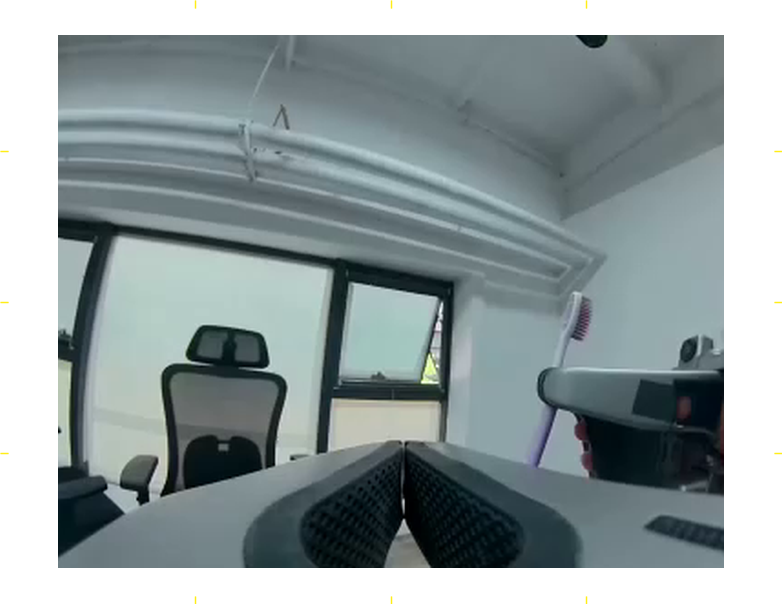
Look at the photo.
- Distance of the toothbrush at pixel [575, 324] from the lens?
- 17 cm.
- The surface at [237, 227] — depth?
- 151 cm.
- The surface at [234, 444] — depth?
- 98 cm.
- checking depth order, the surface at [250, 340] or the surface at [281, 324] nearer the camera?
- The surface at [250, 340].
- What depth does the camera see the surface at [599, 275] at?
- 195 cm.
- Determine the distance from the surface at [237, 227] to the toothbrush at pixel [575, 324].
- 176 cm.
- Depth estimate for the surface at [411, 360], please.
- 215 cm.
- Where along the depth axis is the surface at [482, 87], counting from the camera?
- 191 cm.
